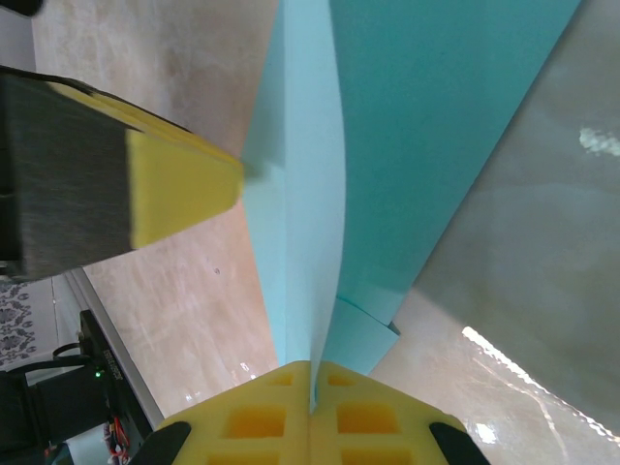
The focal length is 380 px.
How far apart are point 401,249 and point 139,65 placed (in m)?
0.214

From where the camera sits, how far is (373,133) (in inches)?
4.45

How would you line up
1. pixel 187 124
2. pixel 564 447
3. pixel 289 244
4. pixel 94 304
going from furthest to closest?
pixel 94 304
pixel 187 124
pixel 289 244
pixel 564 447

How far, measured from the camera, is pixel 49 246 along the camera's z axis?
0.100 metres

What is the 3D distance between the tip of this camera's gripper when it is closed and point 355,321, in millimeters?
39

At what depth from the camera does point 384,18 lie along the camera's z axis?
0.105 meters

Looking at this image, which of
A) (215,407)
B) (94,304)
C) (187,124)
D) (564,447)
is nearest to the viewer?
(215,407)

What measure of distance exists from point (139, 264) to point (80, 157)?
215mm

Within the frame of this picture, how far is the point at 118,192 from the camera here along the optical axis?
0.101 m

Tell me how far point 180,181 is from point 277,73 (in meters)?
0.060

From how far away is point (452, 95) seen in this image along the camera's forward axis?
0.313 ft

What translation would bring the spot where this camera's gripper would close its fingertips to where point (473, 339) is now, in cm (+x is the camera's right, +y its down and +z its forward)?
(4.4, -0.7, 1.0)

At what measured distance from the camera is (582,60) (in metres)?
0.077

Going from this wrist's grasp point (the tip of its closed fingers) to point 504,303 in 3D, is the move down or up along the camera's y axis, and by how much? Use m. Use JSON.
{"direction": "up", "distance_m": 0.018}

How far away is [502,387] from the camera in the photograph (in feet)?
0.325

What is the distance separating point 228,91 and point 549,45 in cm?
12.8

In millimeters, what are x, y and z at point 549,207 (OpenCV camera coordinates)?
(54, -6, 85)

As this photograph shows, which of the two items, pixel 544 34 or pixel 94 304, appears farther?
pixel 94 304

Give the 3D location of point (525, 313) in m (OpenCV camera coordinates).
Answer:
(0.052, 0.019, 0.092)

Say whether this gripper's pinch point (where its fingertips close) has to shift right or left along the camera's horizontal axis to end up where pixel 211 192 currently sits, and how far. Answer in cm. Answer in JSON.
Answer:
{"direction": "left", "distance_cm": 3.2}

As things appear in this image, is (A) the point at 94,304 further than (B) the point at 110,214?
Yes

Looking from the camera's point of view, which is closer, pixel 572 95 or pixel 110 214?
pixel 572 95

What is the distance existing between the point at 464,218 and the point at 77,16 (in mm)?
368

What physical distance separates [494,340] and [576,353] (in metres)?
0.018

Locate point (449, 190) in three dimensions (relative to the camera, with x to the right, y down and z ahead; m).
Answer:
(0.037, -0.012, 0.101)

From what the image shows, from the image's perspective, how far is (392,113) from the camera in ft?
0.353

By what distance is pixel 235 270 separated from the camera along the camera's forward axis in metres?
0.189
